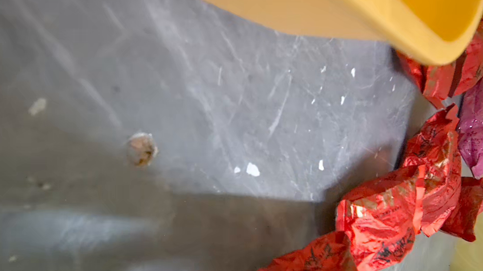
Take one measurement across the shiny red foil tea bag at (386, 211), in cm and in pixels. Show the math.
Real size ~ 5.5 cm
Opposite edges: (373, 180), (404, 256)
Size in the image = sqrt((404 - 373)**2 + (256 - 180)**2) = 82 px
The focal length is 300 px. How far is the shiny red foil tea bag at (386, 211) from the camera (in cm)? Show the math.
Depth = focal length * real size / size in the image = 300 * 5.5 / 82 = 20.1 cm
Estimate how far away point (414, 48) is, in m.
0.07
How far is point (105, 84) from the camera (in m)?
0.08
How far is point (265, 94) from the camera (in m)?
0.13
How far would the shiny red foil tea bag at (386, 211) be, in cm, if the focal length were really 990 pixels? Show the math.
Depth = focal length * real size / size in the image = 990 * 5.5 / 82 = 66.4 cm
